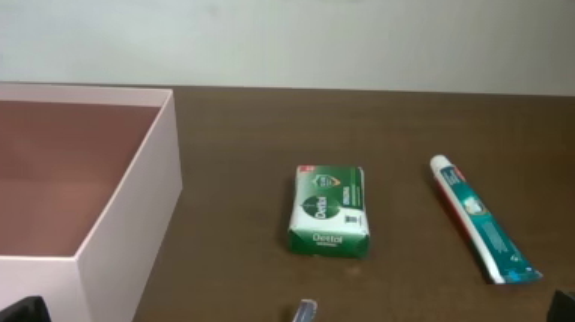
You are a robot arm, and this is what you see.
> narrower than 90 millimetres, the green soap pack?
yes
> Can you estimate how far the green soap pack seen at (330, 223) is from the toothpaste tube seen at (505, 261)? Roughly is fine. Say it as you would aloud.
one hundred twenty-four millimetres
